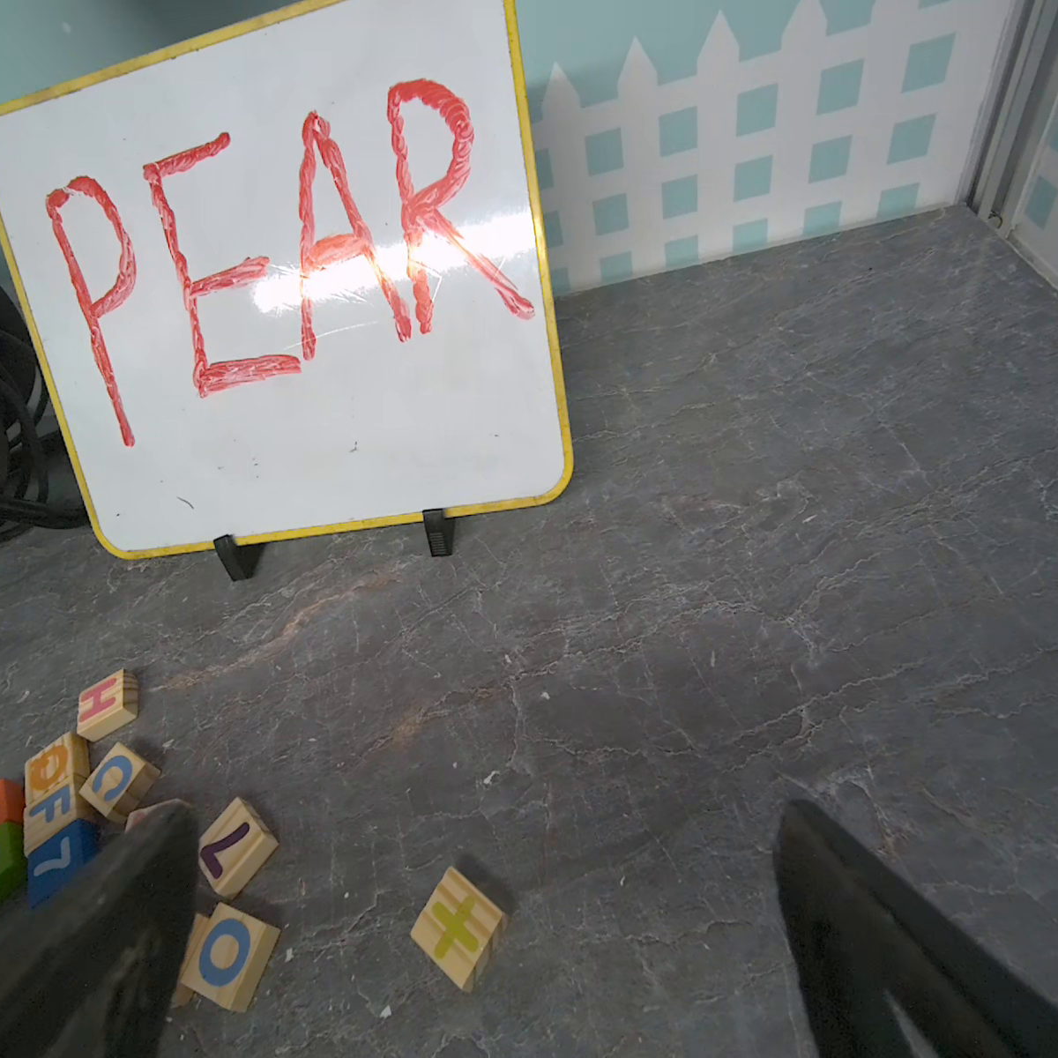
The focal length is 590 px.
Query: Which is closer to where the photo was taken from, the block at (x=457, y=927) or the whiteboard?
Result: The block
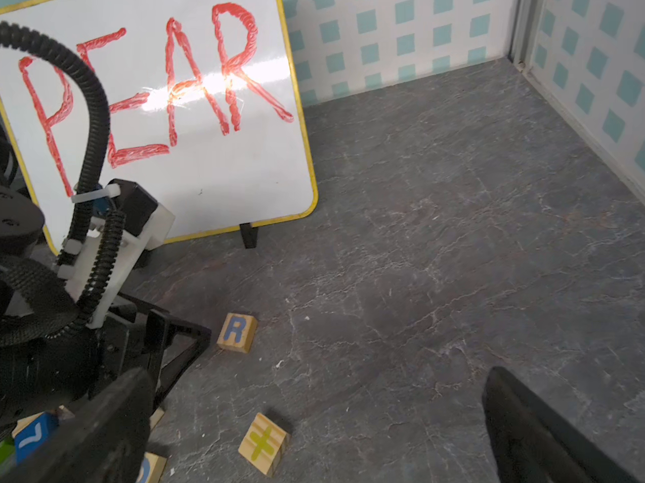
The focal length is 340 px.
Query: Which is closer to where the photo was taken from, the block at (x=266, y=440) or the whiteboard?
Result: The block
